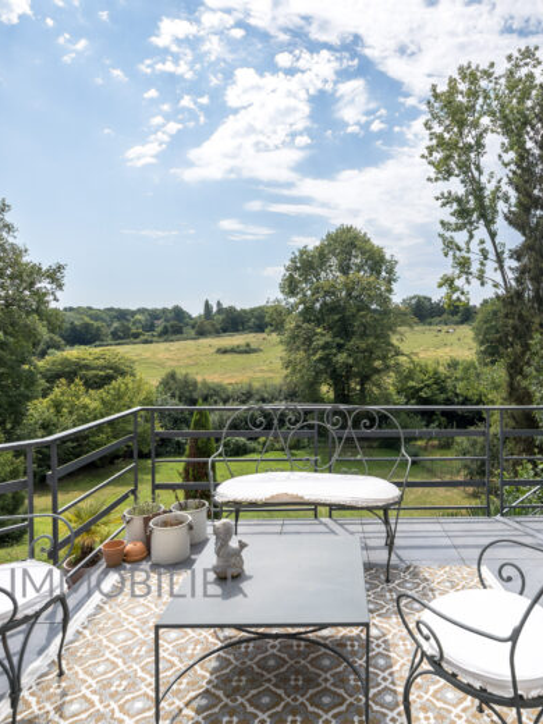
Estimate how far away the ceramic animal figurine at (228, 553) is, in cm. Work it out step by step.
Opposite edges: (227, 518), (227, 580)
True size ≈ 26.2 cm
Apparent size = 580 - 518 = 62 px
Focal length ≈ 480 px
Depth = focal length · true size / apparent size = 480 · 26.2 / 62 = 202.8 cm
